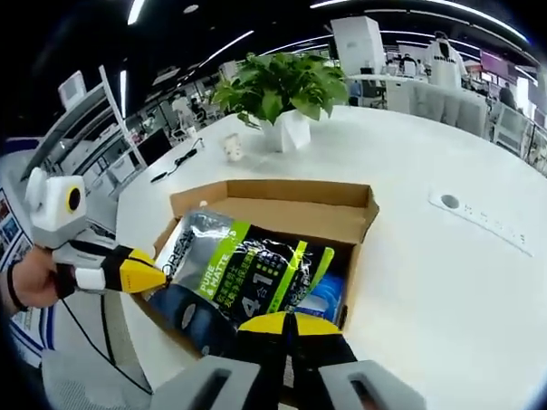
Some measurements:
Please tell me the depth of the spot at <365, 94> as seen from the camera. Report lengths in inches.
Roughly 134.7 inches.
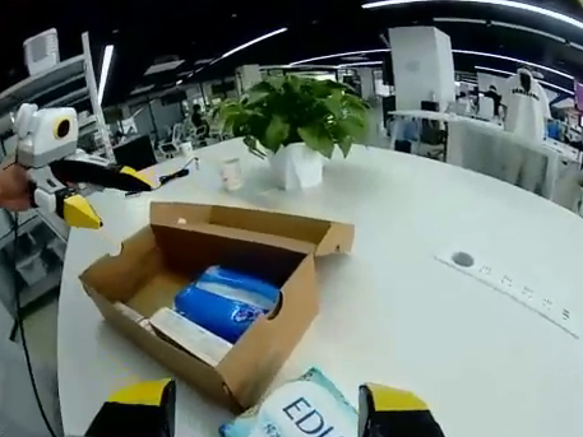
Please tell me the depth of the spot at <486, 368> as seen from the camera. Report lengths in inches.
Roughly 7.8 inches.
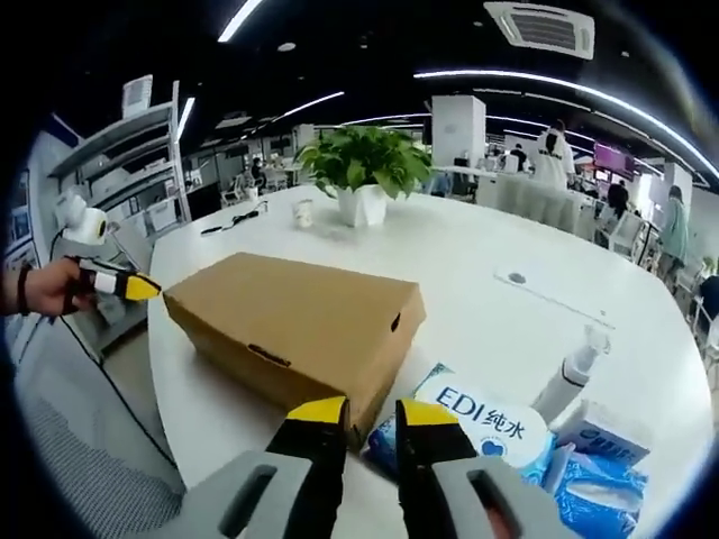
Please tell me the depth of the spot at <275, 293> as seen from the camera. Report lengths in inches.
Roughly 8.8 inches.
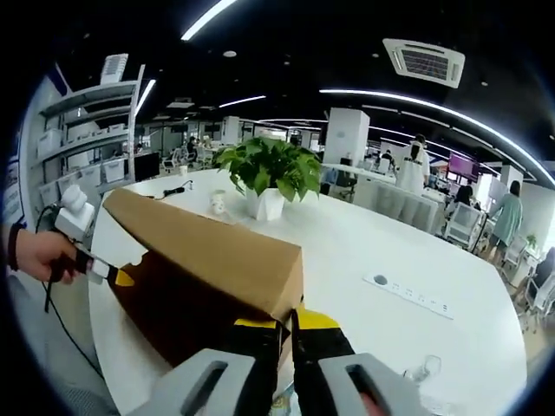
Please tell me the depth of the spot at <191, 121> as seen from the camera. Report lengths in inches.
Roughly 205.3 inches.
